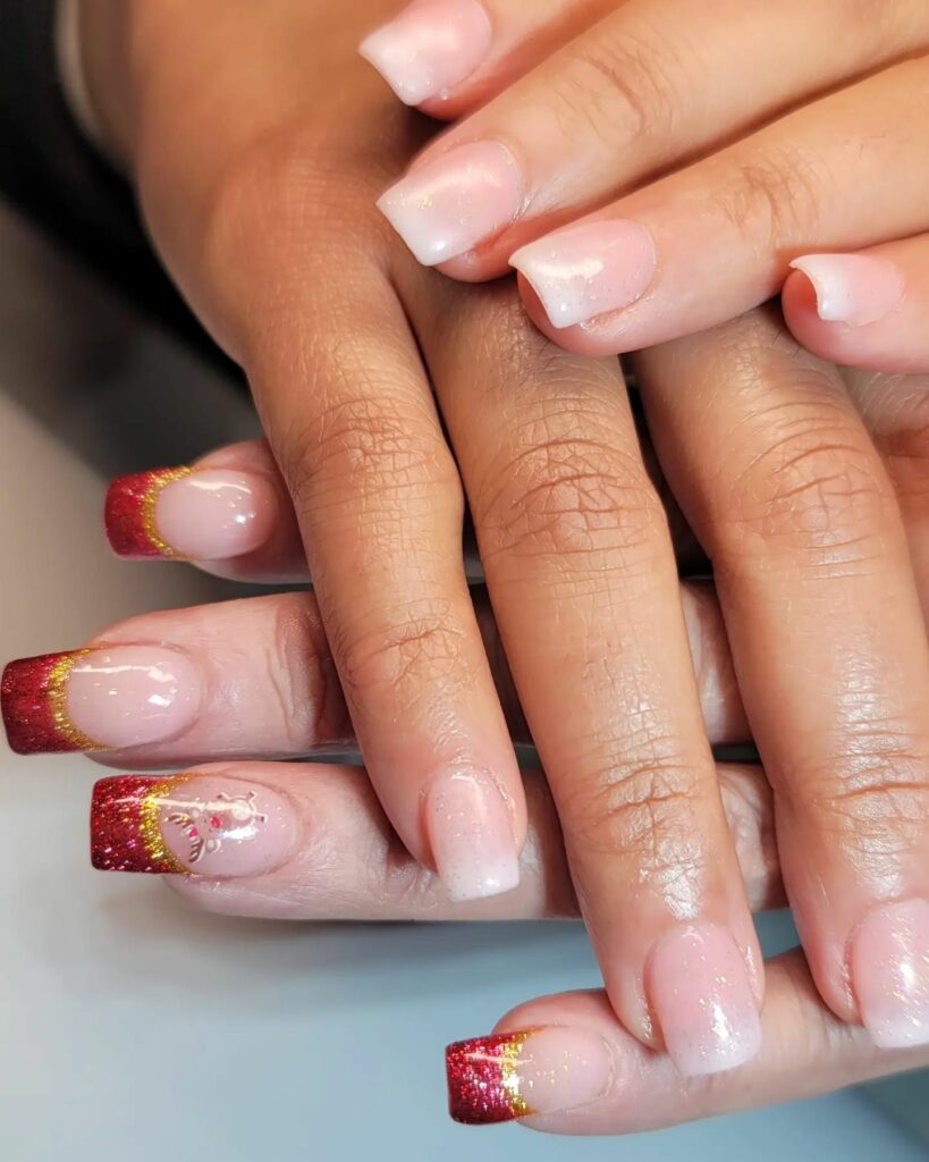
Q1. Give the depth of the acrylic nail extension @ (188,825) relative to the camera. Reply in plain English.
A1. From where the picture was taken, the acrylic nail extension @ (188,825) is about 6.4 inches away.

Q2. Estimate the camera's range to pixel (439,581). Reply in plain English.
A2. The estimated depth of pixel (439,581) from the camera is 6.5 inches.

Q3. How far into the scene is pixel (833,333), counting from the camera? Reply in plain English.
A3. Looking through the camera, pixel (833,333) is about 6.4 inches away.

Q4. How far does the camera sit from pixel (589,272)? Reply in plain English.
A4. In camera coordinates, pixel (589,272) has a depth of 6.1 inches.

